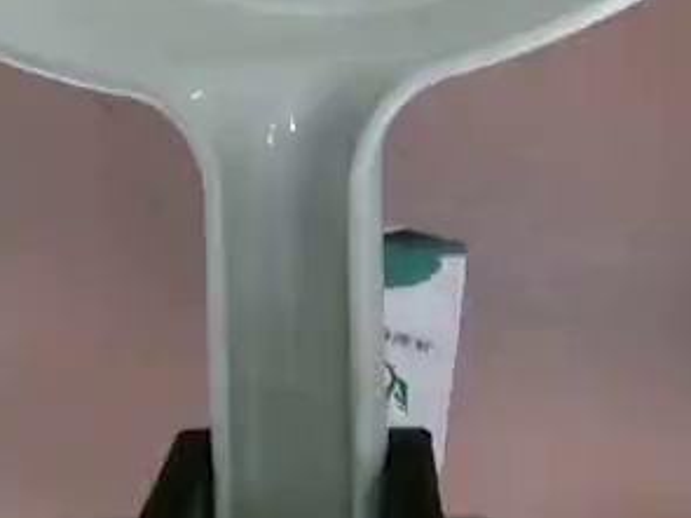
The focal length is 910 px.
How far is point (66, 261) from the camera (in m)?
0.56
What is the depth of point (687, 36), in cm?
43.1
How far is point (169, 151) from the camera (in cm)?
50.6
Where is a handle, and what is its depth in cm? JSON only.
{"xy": [286, 148], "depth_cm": 14.8}
